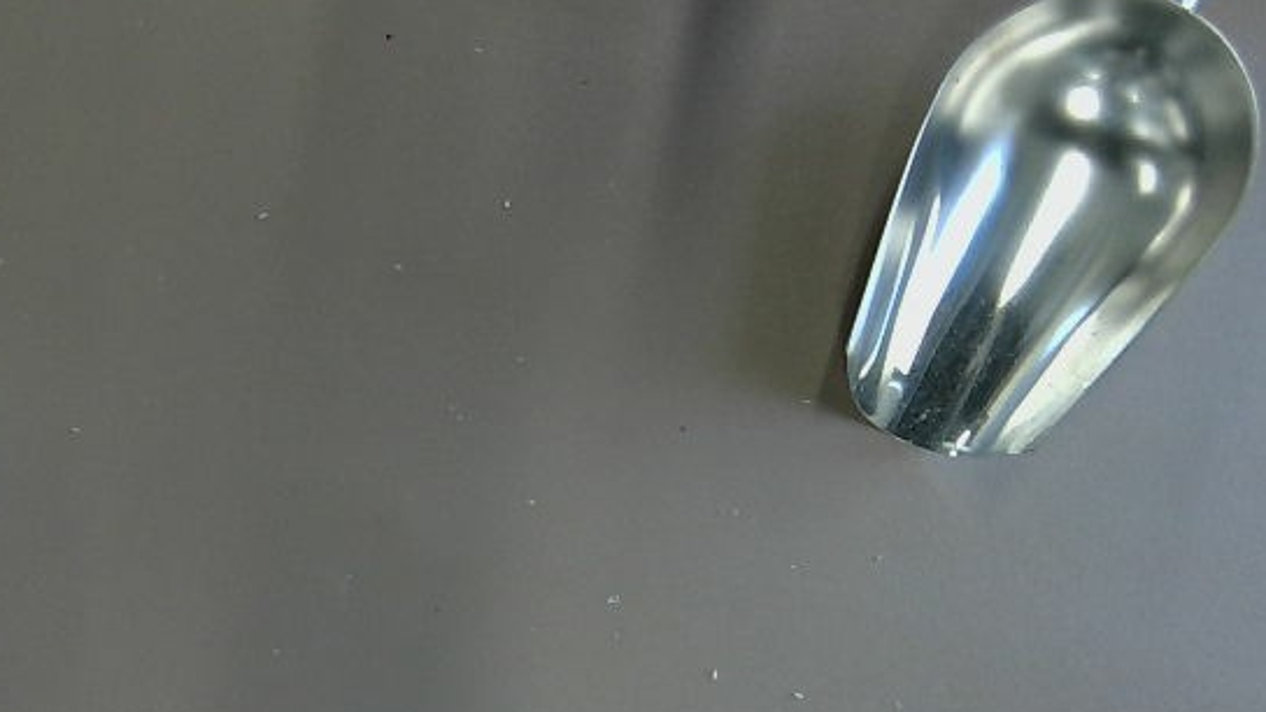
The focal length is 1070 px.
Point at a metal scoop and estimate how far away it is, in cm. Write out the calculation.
Location: (1055, 219)
Opposite edges: (947, 74), (1190, 269)
Apparent size = √((1190 − 947)² + (269 − 74)²) = 312 px
True size ≈ 9.9 cm
Distance = focal length × true size ÷ apparent size = 1070 × 9.9 ÷ 312 = 34.0 cm
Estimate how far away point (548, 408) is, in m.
0.371
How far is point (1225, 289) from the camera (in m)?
0.368
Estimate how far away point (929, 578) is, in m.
0.368
